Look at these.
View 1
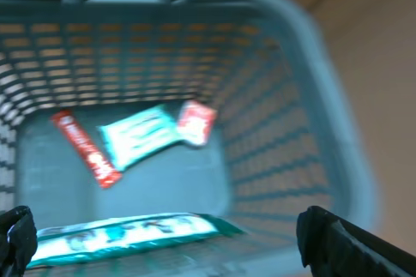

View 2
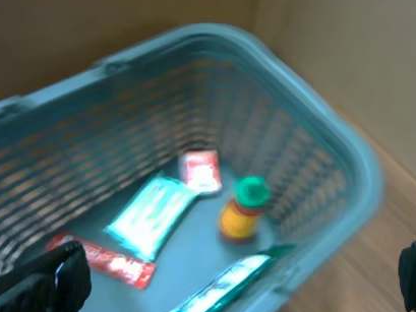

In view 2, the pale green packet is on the left.
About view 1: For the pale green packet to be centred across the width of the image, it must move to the right.
